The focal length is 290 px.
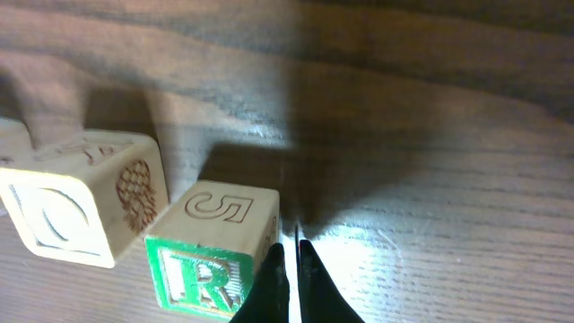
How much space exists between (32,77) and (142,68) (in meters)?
0.043

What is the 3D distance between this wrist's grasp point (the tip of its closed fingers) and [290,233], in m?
0.012

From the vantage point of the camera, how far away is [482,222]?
0.283 feet

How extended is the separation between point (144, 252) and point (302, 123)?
90mm

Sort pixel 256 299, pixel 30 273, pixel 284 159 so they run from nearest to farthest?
pixel 256 299 → pixel 284 159 → pixel 30 273

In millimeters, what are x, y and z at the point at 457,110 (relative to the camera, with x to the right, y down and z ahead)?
(45, -13, 75)

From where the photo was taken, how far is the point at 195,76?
0.280 ft

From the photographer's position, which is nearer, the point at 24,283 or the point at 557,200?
the point at 557,200

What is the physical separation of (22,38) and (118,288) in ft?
0.361

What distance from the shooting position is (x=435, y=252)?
3.69 inches

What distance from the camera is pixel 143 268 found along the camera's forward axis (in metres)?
0.128

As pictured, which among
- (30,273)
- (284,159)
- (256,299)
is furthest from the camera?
(30,273)

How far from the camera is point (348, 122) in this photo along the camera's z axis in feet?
0.269

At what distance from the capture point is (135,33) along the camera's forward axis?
8.3 cm

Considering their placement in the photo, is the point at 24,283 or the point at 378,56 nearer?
the point at 378,56

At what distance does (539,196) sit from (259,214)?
0.078 meters

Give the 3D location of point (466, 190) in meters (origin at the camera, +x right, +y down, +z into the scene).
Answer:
(0.053, 0.009, 0.083)

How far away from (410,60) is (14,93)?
129 millimetres

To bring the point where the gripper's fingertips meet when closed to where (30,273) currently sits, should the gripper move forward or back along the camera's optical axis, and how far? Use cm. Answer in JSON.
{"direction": "forward", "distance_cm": 5.2}

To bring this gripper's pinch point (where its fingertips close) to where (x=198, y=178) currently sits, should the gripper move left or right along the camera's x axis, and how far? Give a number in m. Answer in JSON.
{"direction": "left", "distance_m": 0.029}

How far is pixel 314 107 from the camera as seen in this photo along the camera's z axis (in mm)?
82

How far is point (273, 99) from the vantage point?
83 mm

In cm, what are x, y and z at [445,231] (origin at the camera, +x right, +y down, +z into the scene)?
(5.0, 2.2, 9.0)

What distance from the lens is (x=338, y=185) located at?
0.091 metres

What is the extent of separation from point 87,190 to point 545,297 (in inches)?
5.48

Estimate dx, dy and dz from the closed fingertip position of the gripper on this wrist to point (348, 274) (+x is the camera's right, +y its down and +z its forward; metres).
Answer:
(0.024, 0.007, 0.010)

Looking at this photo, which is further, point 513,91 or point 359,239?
point 359,239
